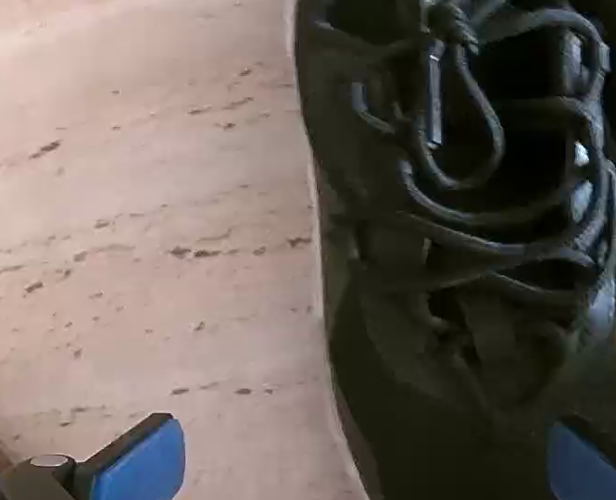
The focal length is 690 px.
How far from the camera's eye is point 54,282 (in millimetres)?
290

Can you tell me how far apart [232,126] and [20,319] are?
0.127 meters

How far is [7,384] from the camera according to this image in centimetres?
28.5

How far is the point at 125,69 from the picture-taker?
0.303m

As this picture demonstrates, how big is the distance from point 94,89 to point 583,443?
26.4 cm

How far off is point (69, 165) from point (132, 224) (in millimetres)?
44

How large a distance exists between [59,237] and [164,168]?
5.6cm

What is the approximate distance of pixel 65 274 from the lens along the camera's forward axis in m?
0.290

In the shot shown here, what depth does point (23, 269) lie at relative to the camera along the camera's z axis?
11.54 inches

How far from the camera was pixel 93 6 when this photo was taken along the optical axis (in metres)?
0.312

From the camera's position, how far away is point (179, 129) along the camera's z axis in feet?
0.964

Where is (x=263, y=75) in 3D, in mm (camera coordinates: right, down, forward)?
(-20, -76, 293)

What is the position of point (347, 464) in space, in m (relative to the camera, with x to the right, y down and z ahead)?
(0.015, 0.083, 0.260)

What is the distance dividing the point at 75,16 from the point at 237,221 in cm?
13.8

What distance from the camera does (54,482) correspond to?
9.1 cm

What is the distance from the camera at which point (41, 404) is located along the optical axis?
0.281 meters

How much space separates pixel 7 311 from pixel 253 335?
0.379 feet

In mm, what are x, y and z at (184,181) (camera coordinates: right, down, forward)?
(-52, -29, 289)
